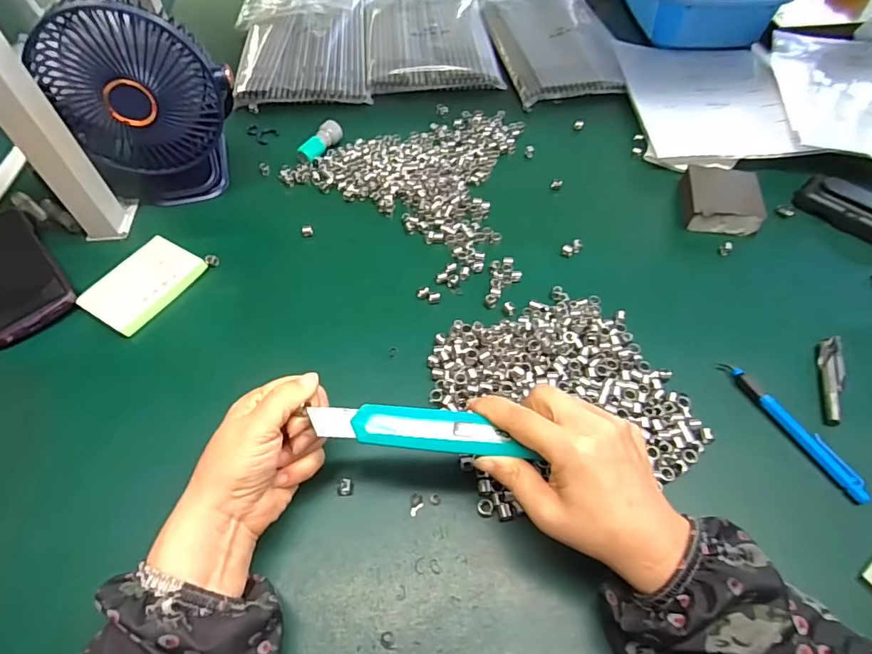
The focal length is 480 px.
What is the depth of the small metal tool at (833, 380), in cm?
38.8
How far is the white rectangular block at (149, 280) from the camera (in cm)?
44.4
